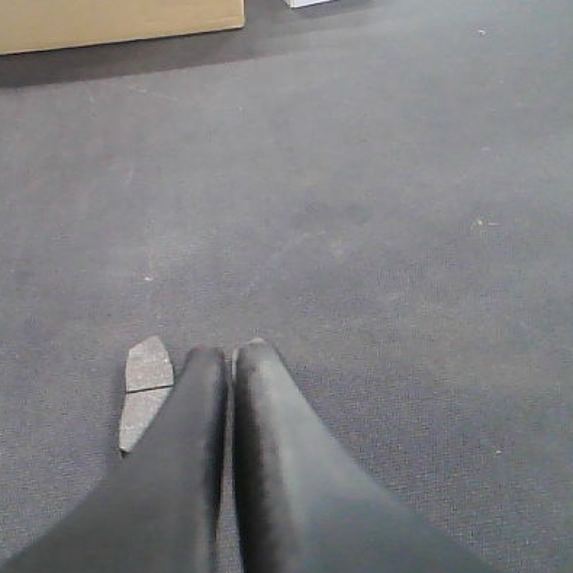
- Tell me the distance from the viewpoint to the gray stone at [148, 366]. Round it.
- 49 centimeters
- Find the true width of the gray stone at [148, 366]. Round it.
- 3 centimeters
